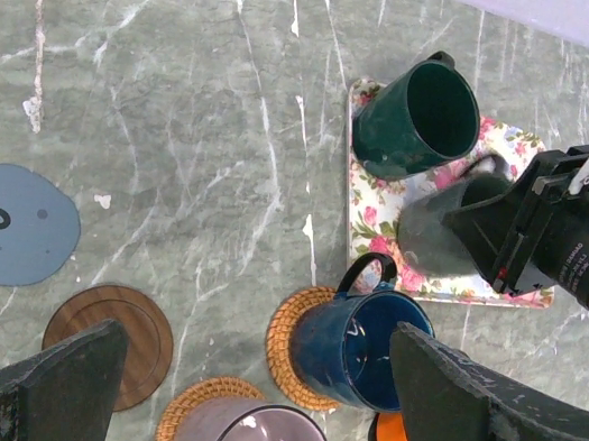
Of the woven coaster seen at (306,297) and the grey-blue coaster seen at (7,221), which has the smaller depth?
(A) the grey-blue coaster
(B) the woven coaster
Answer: A
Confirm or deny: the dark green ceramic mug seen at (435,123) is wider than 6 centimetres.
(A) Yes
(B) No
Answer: A
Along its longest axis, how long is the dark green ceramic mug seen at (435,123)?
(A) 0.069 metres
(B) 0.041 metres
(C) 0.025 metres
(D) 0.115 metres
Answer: D
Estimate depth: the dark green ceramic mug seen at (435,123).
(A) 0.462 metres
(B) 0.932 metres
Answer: A
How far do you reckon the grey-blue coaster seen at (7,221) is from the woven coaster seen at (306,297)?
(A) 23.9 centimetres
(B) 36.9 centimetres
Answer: A
